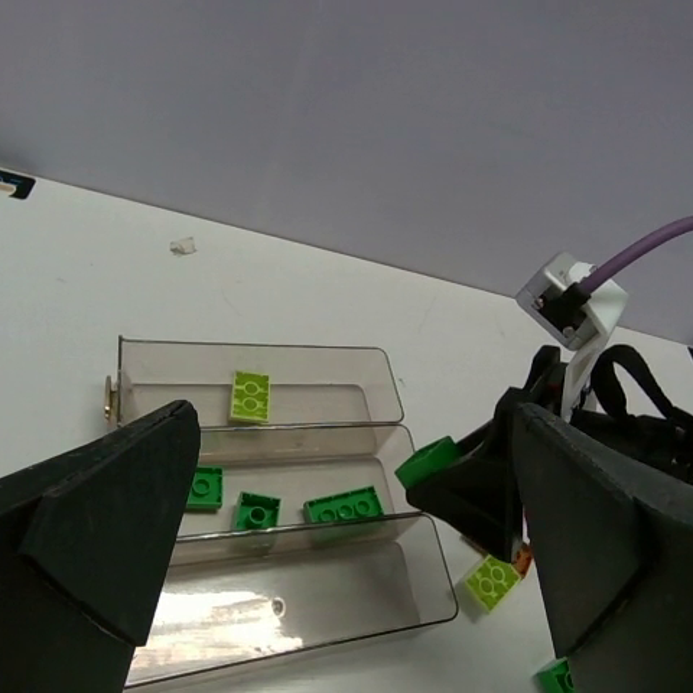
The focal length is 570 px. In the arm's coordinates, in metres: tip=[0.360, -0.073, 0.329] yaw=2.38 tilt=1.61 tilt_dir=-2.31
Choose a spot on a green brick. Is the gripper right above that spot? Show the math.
Green brick: pixel (205, 494)
Spot straight below the gripper: (182, 674)
Gap right in the picture ≈ -0.011 m (measured parallel to the ground, though from here the point appears right of the landing spot)
Gap up in the picture ≈ 0.121 m
Picture right, in the arm's axes = (cos(yaw), sin(yaw)) = (cos(2.38), sin(2.38)) = (-0.724, 0.690)
Picture up, in the arm's axes = (-sin(yaw), cos(yaw)) = (-0.690, -0.724)
Move = gap right · picture right + gap up · picture up = -0.011 · (-0.724, 0.690) + 0.121 · (-0.690, -0.724) = (-0.076, -0.095) m
Goal = tip + move = (0.360, -0.073) + (-0.076, -0.095) = (0.284, -0.168) m
Length of the move = √((-0.076)² + (-0.095)²) = 0.122 m
Lined up (within 0.02 m)? 0.122 ≥ 0.02, so no
